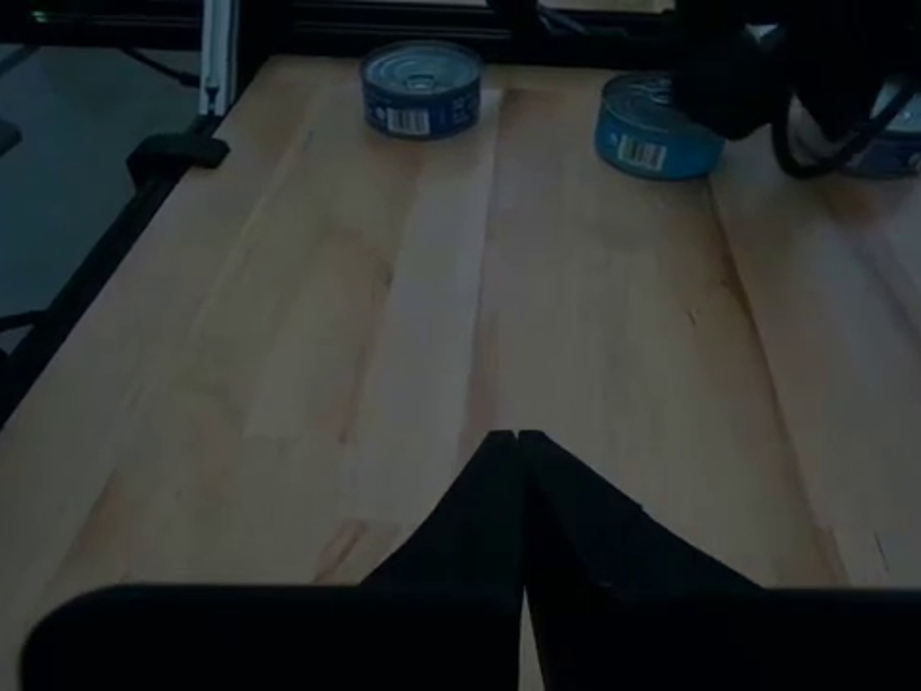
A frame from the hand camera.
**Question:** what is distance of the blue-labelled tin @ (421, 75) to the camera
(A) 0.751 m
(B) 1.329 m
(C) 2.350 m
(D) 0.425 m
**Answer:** (D) 0.425 m

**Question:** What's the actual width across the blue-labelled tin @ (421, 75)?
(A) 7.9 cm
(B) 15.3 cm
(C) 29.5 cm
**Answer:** (A) 7.9 cm

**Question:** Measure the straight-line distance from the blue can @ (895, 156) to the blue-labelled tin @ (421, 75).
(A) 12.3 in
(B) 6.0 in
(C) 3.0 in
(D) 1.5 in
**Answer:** (A) 12.3 in

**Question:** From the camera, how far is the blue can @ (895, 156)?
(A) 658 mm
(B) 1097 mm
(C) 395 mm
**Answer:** (C) 395 mm

